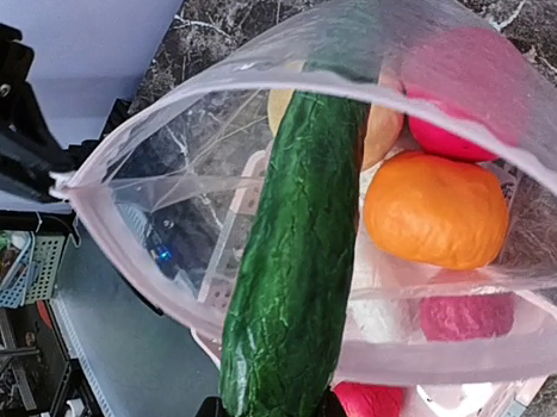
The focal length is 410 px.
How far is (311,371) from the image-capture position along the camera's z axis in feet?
0.272

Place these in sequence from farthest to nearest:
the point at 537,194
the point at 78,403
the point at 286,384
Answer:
the point at 78,403 > the point at 537,194 > the point at 286,384

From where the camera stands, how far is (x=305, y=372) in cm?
8.2

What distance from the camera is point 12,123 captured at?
6.74 inches

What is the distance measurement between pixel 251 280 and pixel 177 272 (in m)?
0.064

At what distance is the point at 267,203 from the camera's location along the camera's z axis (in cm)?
10.3

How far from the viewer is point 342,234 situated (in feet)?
0.322

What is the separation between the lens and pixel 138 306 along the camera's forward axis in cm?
61.4

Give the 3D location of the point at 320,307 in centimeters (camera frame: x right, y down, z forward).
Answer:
(0.9, 2.2, 8.8)

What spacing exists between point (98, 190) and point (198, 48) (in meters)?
0.478

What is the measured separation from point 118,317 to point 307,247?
0.656 meters

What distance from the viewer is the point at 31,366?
2971 mm

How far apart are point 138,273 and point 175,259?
1.5 cm

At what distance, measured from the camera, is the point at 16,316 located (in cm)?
321.9

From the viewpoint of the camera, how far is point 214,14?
54.4cm

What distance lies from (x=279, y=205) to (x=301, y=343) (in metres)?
0.034

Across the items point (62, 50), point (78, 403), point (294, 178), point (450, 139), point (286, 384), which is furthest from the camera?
point (78, 403)

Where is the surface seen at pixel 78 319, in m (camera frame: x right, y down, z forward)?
(-0.421, 0.236, 0.769)

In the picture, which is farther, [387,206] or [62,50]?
[62,50]

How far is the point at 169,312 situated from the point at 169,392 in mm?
498

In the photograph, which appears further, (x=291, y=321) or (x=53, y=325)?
(x=53, y=325)

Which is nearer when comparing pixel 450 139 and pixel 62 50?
pixel 450 139

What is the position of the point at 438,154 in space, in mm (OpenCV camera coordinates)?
(83, -28, 201)
